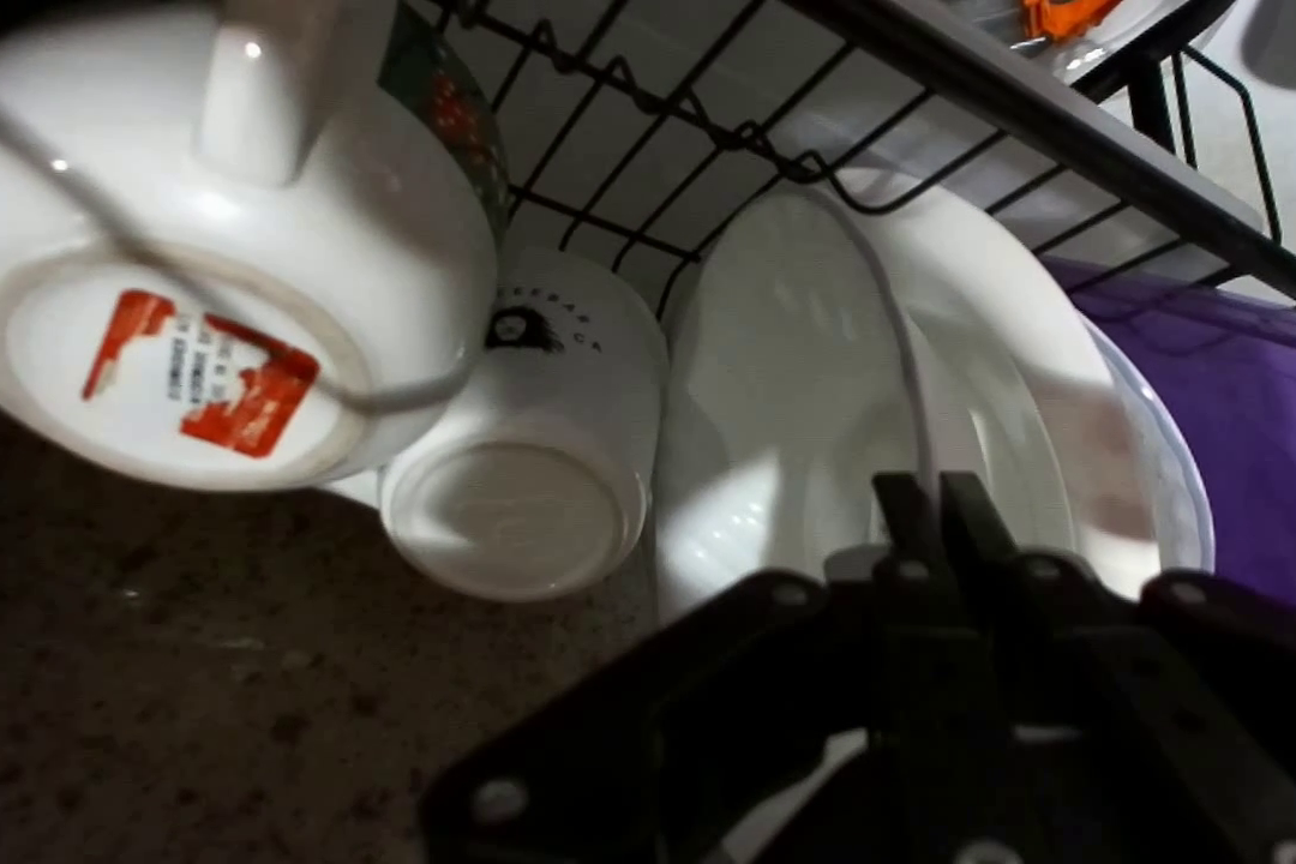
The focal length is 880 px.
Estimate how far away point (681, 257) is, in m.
0.338
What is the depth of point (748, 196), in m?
0.300
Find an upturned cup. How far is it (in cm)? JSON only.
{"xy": [553, 395], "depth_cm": 25.7}
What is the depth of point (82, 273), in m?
0.160
